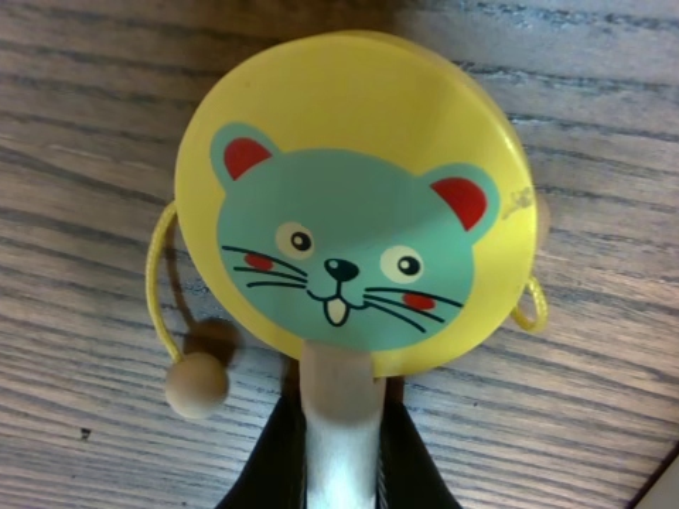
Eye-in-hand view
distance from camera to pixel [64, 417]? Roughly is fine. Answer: 4 in or so.
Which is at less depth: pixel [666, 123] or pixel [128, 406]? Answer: The closer one is pixel [666, 123].
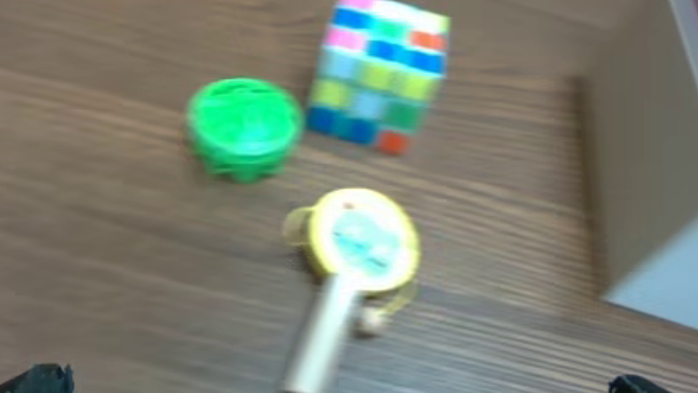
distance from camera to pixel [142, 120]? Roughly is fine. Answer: 11 in or so.
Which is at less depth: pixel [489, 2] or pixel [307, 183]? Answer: The closer one is pixel [307, 183].
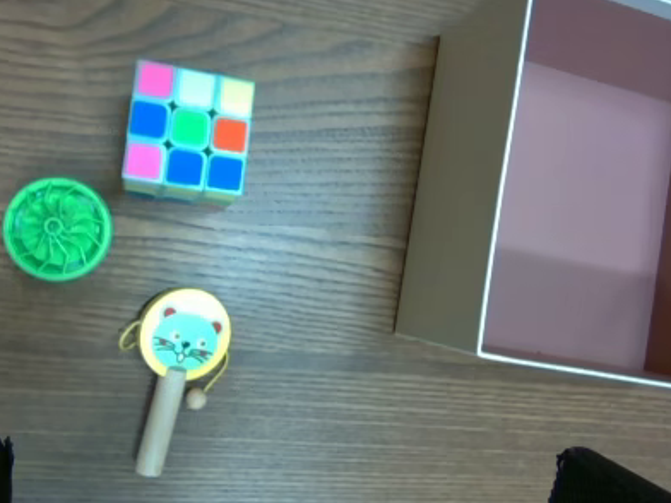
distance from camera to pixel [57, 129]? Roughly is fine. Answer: 11 in or so.
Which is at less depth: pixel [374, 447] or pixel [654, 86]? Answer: The closer one is pixel [374, 447].
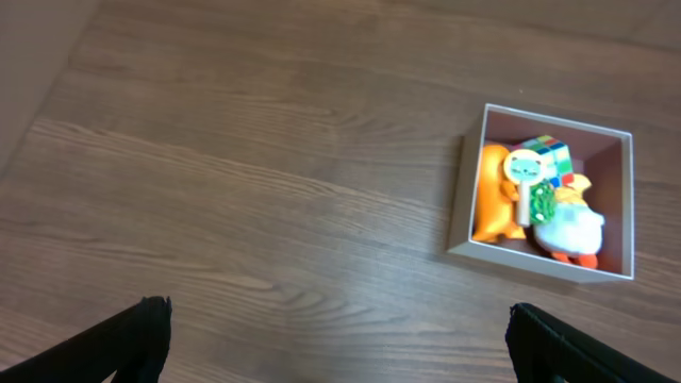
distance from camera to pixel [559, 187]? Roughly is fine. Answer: 18 in or so.
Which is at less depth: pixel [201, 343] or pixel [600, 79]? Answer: The closer one is pixel [201, 343].
